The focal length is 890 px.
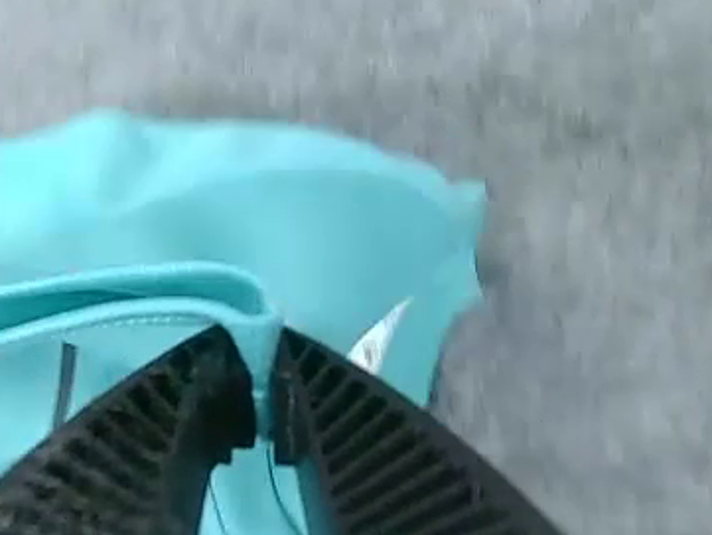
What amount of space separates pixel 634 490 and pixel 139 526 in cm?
19.6

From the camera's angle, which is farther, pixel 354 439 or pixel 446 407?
pixel 446 407

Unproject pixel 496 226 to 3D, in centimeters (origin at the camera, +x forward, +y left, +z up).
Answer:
(25.9, -4.0, 1.2)

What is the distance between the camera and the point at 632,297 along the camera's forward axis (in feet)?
0.84

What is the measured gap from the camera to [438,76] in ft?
0.86

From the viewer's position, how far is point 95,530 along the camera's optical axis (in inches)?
3.53

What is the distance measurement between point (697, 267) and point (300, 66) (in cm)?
12.7

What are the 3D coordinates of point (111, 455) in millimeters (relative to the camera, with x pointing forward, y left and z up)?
(99, 27, -20)

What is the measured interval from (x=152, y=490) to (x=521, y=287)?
178 millimetres

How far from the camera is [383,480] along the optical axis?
9.9 cm

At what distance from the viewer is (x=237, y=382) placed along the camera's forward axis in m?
0.13

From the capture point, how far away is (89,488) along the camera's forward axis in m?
0.10

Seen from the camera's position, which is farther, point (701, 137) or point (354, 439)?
point (701, 137)

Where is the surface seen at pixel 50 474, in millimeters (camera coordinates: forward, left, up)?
(96, 32, -22)

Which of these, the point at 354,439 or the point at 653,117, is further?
the point at 653,117

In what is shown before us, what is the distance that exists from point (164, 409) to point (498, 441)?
6.44 inches

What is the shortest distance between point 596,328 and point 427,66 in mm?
89

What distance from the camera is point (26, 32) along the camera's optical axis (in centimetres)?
27.2

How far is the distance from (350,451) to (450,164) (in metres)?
0.17

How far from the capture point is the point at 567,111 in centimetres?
26.0

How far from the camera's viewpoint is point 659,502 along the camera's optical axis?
25.7cm
